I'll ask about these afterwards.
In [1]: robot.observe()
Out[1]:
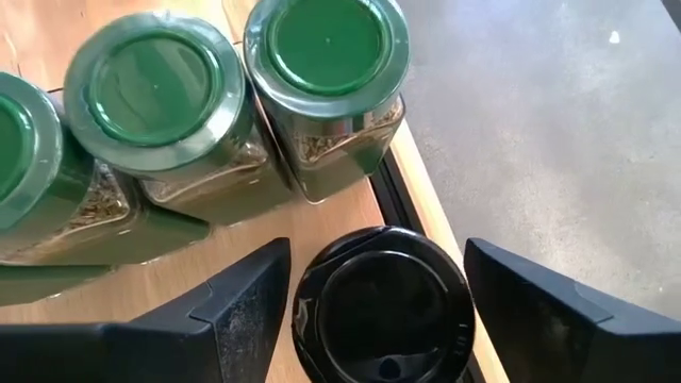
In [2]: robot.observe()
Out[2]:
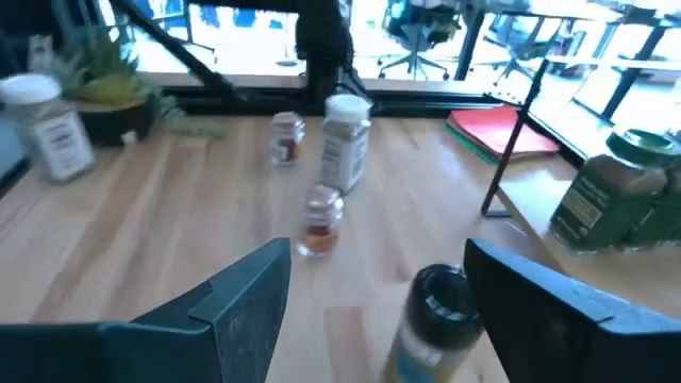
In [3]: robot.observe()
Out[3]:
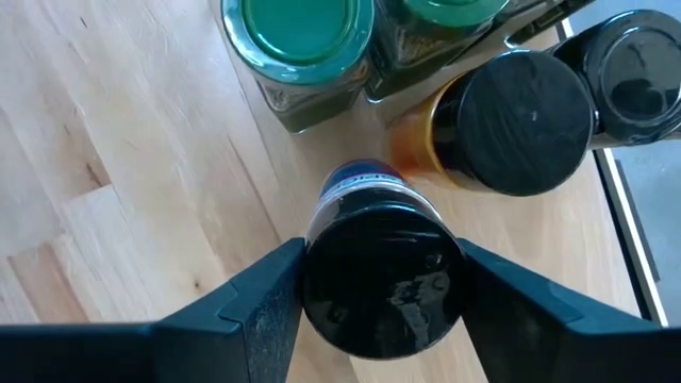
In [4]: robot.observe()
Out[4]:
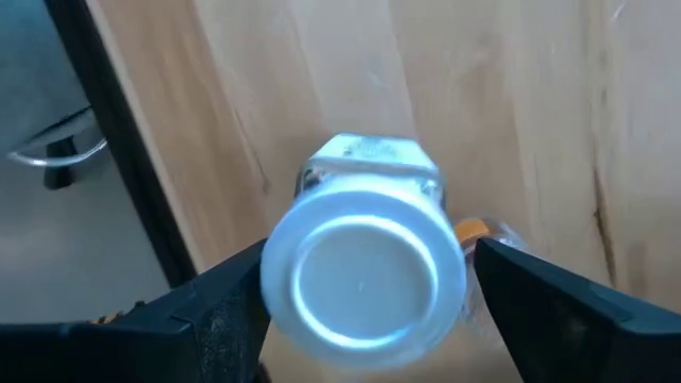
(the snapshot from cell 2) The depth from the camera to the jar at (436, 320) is 6.8 inches.
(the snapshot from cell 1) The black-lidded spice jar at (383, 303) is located 1.0 inches from the end effector's fingertips.
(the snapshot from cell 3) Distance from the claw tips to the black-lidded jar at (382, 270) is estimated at 0.9 inches.
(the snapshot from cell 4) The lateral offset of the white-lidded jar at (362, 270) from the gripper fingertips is 0.3 inches left.
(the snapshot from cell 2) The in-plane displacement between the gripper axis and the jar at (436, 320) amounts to 1.3 inches right and 2.5 inches down.
